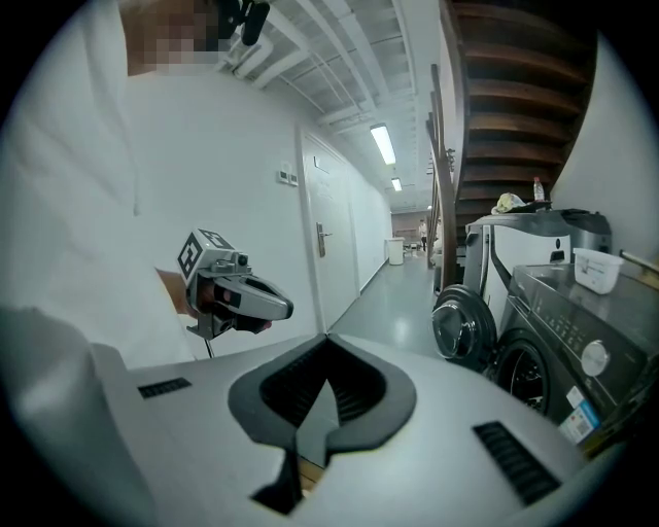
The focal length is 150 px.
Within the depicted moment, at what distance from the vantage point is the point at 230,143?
0.676 m

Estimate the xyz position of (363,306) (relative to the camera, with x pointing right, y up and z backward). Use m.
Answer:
(0.485, -0.637, -2.120)

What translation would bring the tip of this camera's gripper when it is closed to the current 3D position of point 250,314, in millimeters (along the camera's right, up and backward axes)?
(-89, -11, -64)

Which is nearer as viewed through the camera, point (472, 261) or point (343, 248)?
point (472, 261)

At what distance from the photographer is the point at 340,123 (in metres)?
1.601

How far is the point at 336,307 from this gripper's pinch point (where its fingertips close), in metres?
1.720

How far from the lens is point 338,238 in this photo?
6.024 ft

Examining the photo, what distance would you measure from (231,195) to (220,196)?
63 mm

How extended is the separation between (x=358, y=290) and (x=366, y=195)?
190.9 centimetres

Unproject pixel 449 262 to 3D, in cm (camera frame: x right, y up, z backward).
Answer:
(141.5, -2.0, -156.8)

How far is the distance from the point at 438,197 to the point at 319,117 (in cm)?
197.7

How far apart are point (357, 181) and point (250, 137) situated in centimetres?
211.4

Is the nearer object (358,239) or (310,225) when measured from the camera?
(310,225)

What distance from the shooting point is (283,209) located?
1.080 metres

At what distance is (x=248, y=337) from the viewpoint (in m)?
0.792

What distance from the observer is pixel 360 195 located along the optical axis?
8.676 ft

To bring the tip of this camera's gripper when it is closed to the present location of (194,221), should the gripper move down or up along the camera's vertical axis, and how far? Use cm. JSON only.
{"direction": "up", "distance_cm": 23.5}

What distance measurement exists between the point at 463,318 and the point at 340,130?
2.298 metres

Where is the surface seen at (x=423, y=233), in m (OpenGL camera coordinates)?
(2.600, 0.781, -3.876)

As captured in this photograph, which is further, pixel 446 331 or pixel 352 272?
pixel 352 272

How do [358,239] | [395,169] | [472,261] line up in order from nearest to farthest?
[472,261] → [358,239] → [395,169]

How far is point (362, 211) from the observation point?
107.00 inches

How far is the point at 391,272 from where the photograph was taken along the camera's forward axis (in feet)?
11.679

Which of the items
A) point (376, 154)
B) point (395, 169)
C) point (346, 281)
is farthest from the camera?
point (395, 169)

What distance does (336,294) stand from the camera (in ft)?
5.734

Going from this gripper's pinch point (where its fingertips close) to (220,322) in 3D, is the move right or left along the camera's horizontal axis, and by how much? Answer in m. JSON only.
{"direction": "left", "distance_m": 0.149}

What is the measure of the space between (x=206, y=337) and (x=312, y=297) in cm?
121.0
